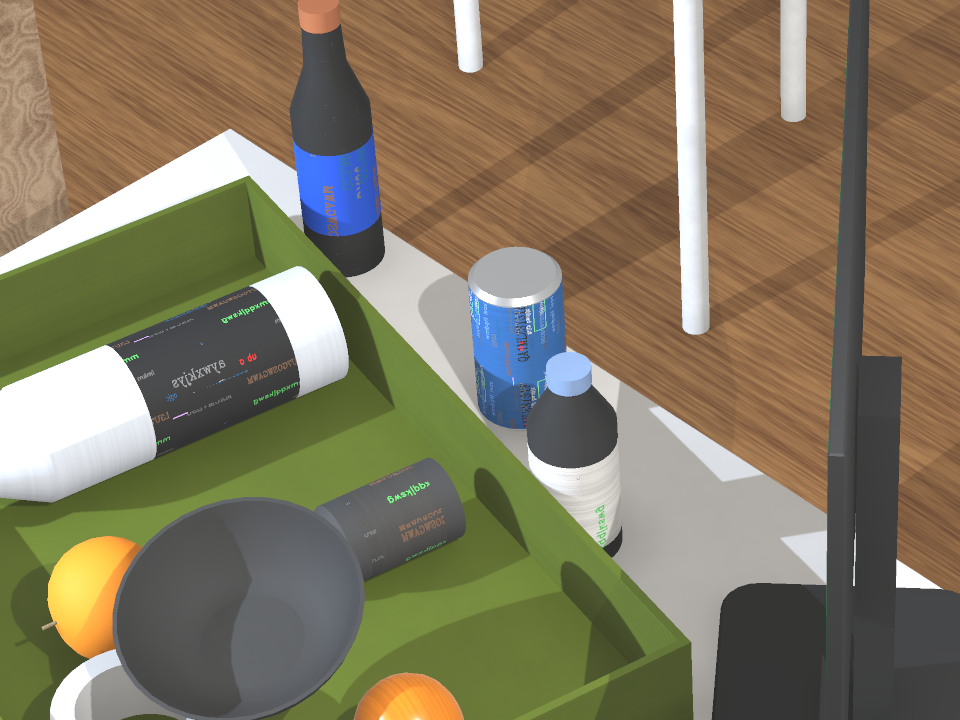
Operator: In this picture, how far from the camera is the bowl at (238, 609)? Reply in plain English.
Robot: Relative to the camera, the bowl at (238, 609) sits at a depth of 2.16m.
Operator: What's the depth of the bottle at (398, 516) in this frame? Reply in plain English.
Robot: The bottle at (398, 516) has a depth from the camera of 2.25m.
Operator: What's the camera's distance to the can at (514, 330)? Reply in plain English.
Robot: The camera sees the can at (514, 330) at a depth of 2.32m.
Operator: Kindly provide the distance between the bowl at (238, 609) and the can at (514, 330). Reply in plain English.
Robot: The 3D distance between the bowl at (238, 609) and the can at (514, 330) comes to 0.30m.
